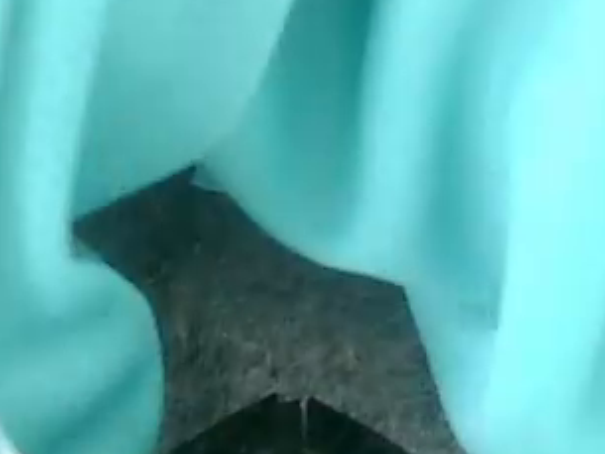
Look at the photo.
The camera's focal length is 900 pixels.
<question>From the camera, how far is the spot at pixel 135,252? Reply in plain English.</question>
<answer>Looking through the camera, the spot at pixel 135,252 is about 141 mm away.</answer>
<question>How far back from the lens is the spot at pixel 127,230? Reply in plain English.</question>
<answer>The depth at the spot at pixel 127,230 is 141 mm.</answer>
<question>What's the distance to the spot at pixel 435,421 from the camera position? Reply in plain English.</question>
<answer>The spot at pixel 435,421 lies at roughly 133 mm from the camera.</answer>
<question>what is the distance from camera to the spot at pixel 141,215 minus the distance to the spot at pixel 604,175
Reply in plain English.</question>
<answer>The spot at pixel 141,215 sits deeper in the scene than the spot at pixel 604,175, by 29 mm.</answer>
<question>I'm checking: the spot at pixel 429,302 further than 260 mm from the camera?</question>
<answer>No</answer>
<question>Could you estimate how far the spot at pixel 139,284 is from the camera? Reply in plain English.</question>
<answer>The spot at pixel 139,284 lies at roughly 140 mm from the camera.</answer>
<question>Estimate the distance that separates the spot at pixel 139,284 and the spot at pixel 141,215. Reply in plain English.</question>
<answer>The spot at pixel 139,284 and the spot at pixel 141,215 sit about 11 mm from each other.</answer>
